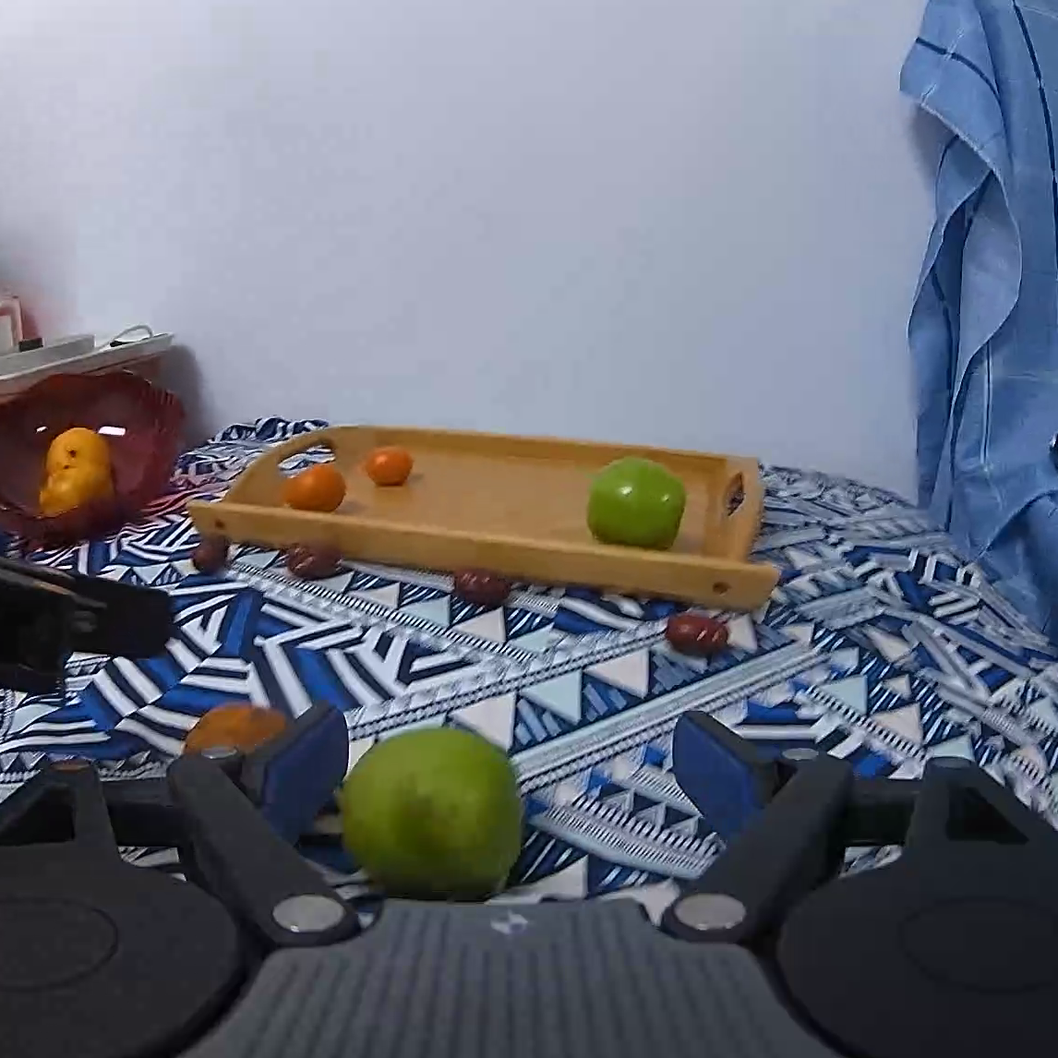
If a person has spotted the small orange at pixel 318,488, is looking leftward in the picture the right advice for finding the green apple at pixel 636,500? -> no
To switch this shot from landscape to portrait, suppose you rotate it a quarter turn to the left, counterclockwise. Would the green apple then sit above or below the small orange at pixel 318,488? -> above
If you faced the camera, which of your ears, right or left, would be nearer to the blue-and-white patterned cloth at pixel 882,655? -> left
